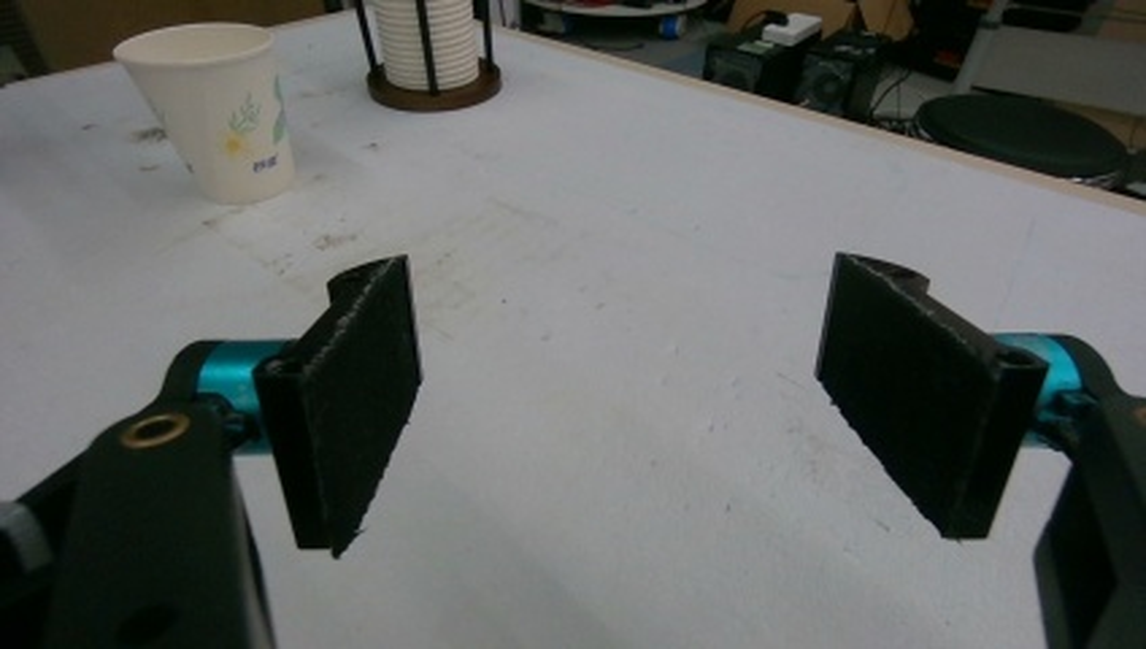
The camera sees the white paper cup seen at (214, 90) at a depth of 29.4 centimetres.
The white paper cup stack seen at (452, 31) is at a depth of 42.9 centimetres.
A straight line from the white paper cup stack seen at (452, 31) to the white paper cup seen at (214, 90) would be 19.1 centimetres long.
